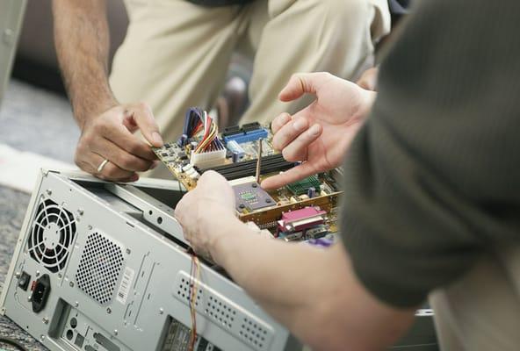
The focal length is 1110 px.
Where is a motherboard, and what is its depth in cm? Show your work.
Pixel: (247, 176)
Endpoints: (182, 134), (336, 227)
Apparent size = sqrt((336 - 182)**2 + (227 - 134)**2) = 180 px
Physical size ~ 21.7 cm
Distance from the camera = focal length * physical size / apparent size = 1110 * 21.7 / 180 = 133.8 cm
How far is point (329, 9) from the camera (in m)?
1.527
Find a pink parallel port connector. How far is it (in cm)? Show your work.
Pixel: (301, 218)
Endpoints: (278, 225), (326, 213)
Apparent size = sqrt((326 - 278)**2 + (225 - 213)**2) = 49 px
Physical size ~ 5.5 cm
Distance from the camera = focal length * physical size / apparent size = 1110 * 5.5 / 49 = 124.6 cm
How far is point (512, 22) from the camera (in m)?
0.890
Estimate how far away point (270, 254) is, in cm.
101.5
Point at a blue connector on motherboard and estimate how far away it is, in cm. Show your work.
Pixel: (247, 136)
Endpoints: (224, 139), (267, 132)
Apparent size = sqrt((267 - 224)**2 + (139 - 132)**2) = 44 px
Physical size ~ 5.5 cm
Distance from the camera = focal length * physical size / apparent size = 1110 * 5.5 / 44 = 138.8 cm
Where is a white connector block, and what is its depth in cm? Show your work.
Pixel: (208, 158)
Endpoints: (190, 161), (225, 156)
Apparent size = sqrt((225 - 190)**2 + (161 - 156)**2) = 35 px
Physical size ~ 4.3 cm
Distance from the camera = focal length * physical size / apparent size = 1110 * 4.3 / 35 = 136.4 cm
